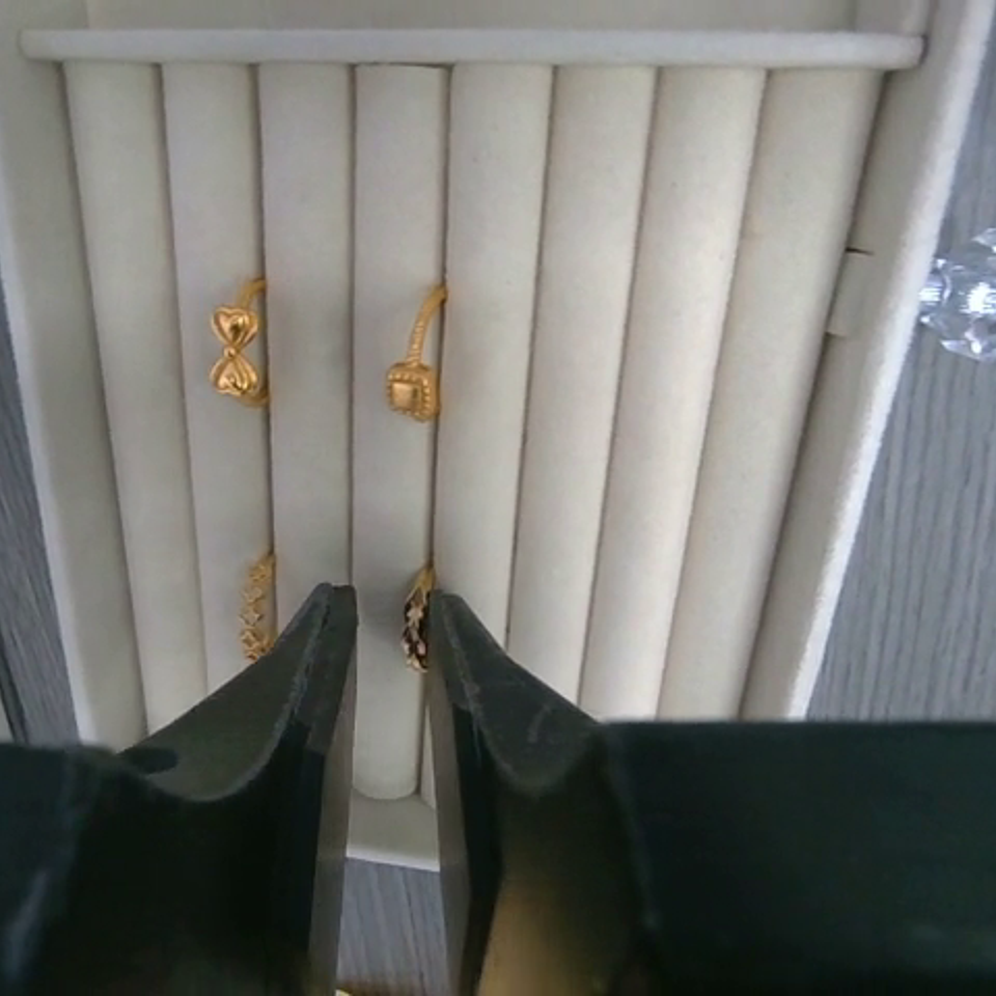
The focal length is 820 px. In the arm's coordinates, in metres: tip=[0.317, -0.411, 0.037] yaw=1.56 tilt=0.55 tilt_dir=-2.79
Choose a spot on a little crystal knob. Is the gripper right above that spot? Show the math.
Little crystal knob: at (976, 299)
Going straight down, the gripper lands at: (394, 592)
Error right in the image ≈ 0.084 m
Error up in the image ≈ 0.057 m
Image right, in the arm's axes = (cos(yaw), sin(yaw)) = (cos(1.56), sin(1.56)) = (0.011, 1.000)
Image up, in the arm's axes = (-sin(yaw), cos(yaw)) = (-1.000, 0.011)
Move = error right × image right + error up × image up = 0.084 × (0.011, 1.000) + 0.057 × (-1.000, 0.011) = (-0.056, 0.085) m
Goal = tip + move = (0.317, -0.411) + (-0.056, 0.085) = (0.261, -0.326) m
Distance to move = √((-0.056)² + 0.085²) = 0.102 m
Lined up (within 0.02 m)? 0.102 ≥ 0.02, so no
